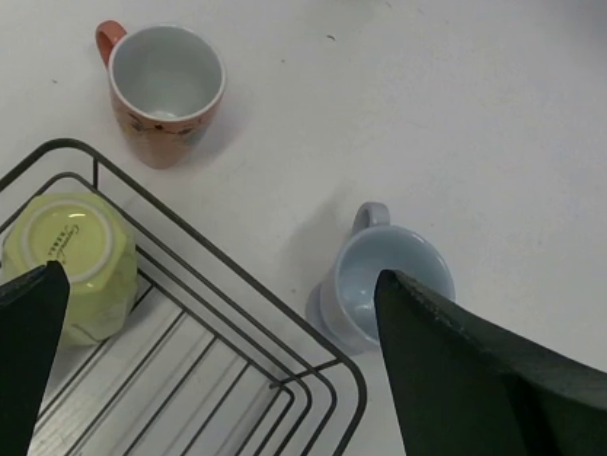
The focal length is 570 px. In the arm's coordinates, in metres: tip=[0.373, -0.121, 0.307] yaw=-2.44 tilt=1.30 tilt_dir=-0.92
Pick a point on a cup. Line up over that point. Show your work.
Cup: pixel (166, 73)
Spot straight below the gripper: (164, 394)
Gap right in the picture ≈ -0.016 m
Gap up in the picture ≈ 0.230 m
Picture right, in the arm's axes = (cos(yaw), sin(yaw)) = (cos(-2.44), sin(-2.44)) = (-0.764, -0.645)
Picture up, in the arm's axes = (-sin(yaw), cos(yaw)) = (0.645, -0.764)
Move = gap right × picture right + gap up × picture up = -0.016 × (-0.764, -0.645) + 0.230 × (0.645, -0.764) = (0.161, -0.165) m
Target = tip + move = (0.373, -0.121) + (0.161, -0.165) = (0.534, -0.286) m
Distance to move = √(0.161² + (-0.165)²) = 0.231 m
Lined up before the move (within 0.02 m)? 0.231 ≥ 0.02, so no
